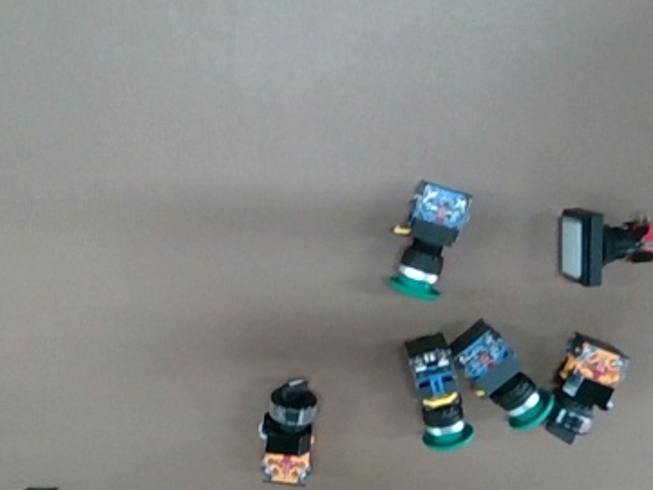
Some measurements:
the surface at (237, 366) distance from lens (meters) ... 0.523
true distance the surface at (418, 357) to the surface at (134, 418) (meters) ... 0.222
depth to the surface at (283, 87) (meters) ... 0.480
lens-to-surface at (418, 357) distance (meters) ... 0.495
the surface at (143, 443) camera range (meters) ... 0.537
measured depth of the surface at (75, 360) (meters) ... 0.523
